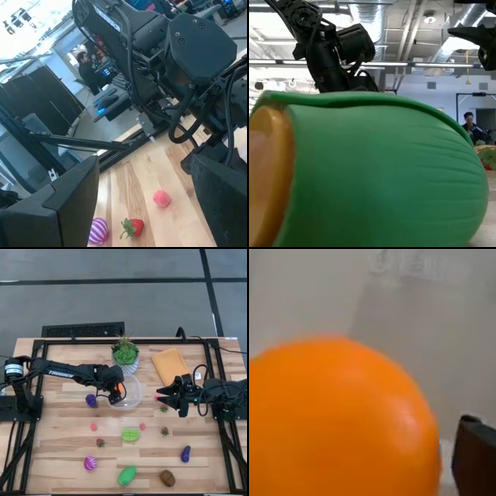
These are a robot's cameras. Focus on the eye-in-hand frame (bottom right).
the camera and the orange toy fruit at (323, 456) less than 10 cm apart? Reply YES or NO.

YES.

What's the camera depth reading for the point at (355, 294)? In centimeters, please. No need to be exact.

15

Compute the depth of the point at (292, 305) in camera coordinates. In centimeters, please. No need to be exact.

15

